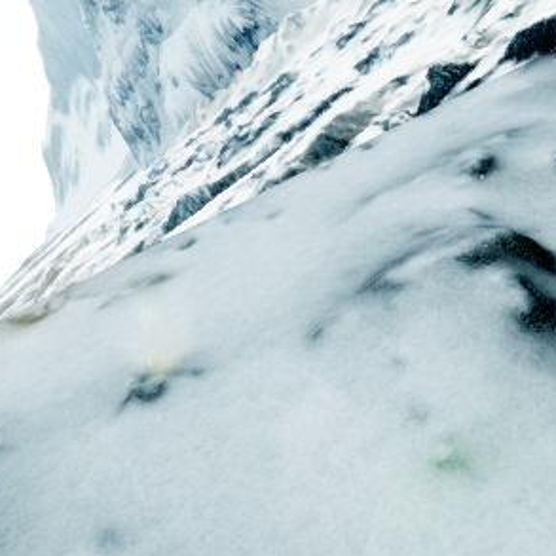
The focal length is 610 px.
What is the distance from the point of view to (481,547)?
103cm

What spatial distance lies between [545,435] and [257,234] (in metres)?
1.35

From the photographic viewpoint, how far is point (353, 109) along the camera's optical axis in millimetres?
5165

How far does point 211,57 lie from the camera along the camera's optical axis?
60.1 feet

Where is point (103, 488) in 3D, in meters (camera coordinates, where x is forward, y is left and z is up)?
(1.28, 0.39, -0.47)

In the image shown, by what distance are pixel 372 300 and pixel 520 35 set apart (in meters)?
2.33

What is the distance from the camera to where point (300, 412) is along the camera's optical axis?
1351 millimetres

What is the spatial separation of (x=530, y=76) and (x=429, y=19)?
416cm

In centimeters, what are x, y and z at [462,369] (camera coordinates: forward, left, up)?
(132, -39, -20)

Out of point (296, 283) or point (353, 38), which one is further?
point (353, 38)

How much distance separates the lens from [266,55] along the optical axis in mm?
14968

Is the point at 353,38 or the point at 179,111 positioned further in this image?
the point at 179,111

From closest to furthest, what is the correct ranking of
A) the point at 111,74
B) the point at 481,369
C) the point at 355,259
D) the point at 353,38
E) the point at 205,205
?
1. the point at 481,369
2. the point at 355,259
3. the point at 205,205
4. the point at 353,38
5. the point at 111,74

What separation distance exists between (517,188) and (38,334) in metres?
1.65

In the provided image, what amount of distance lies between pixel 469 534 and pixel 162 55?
20038 millimetres

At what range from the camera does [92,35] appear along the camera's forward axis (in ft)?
79.0

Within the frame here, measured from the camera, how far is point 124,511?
1206 millimetres

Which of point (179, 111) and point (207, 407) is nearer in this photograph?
point (207, 407)

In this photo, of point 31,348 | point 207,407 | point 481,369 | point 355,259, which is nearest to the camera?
point 481,369

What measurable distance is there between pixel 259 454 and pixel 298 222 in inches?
45.0

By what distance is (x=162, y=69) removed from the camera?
64.1ft

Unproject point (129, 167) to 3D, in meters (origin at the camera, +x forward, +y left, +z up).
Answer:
(30.39, 7.33, 5.11)

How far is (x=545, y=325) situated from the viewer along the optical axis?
1.36 metres
